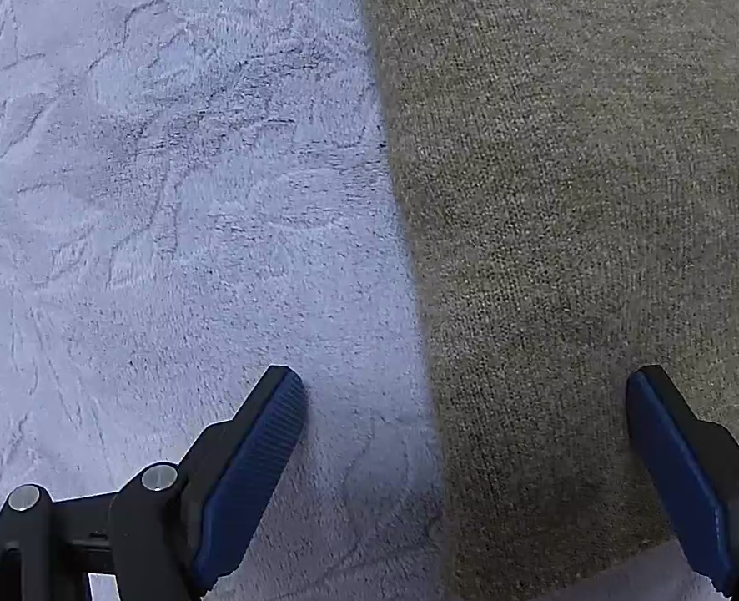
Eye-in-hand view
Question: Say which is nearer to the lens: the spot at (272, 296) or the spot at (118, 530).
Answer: Should be the spot at (118, 530).

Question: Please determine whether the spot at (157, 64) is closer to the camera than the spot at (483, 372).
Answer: no

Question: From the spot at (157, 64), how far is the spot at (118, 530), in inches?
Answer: Roughly 4.8 inches.

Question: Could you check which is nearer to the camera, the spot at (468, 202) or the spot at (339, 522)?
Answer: It's the spot at (468, 202).

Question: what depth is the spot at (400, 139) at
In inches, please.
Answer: The depth is 4.5 inches.

